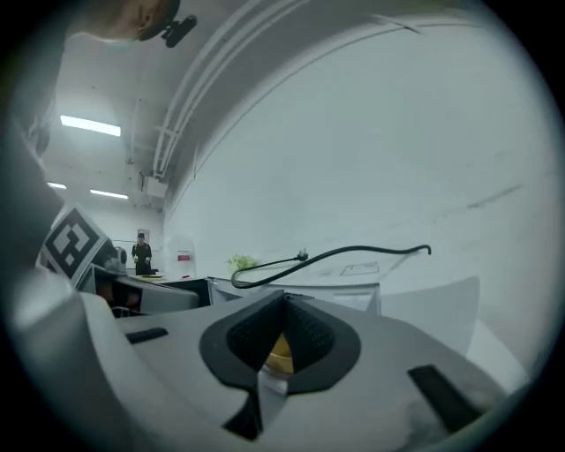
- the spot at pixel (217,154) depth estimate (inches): 47
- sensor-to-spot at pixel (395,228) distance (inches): 12
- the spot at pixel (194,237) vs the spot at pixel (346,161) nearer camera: spot at pixel (346,161)
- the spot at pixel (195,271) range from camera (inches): 51
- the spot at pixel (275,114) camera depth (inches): 28
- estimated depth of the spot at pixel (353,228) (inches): 16
